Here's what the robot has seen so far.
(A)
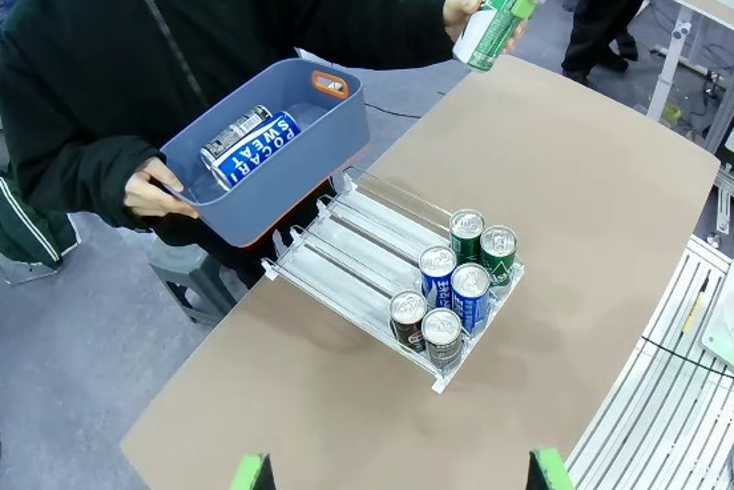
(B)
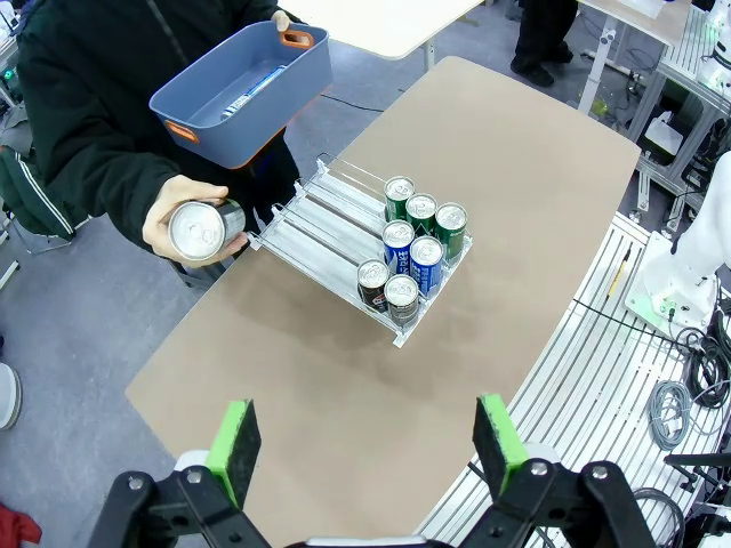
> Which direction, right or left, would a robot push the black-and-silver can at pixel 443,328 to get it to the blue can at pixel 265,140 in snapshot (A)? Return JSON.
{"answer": "left"}
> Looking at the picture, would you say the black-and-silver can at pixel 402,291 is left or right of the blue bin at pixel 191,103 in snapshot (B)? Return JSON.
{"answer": "right"}
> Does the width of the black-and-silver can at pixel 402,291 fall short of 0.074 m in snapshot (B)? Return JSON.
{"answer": true}
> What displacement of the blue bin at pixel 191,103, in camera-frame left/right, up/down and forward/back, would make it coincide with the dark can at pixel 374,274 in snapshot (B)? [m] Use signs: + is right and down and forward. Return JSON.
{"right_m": 0.314, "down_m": 0.296, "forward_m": 0.020}
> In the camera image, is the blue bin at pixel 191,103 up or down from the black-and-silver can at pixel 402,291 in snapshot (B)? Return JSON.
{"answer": "up"}
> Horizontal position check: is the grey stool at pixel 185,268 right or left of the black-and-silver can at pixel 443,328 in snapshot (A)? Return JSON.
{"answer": "left"}
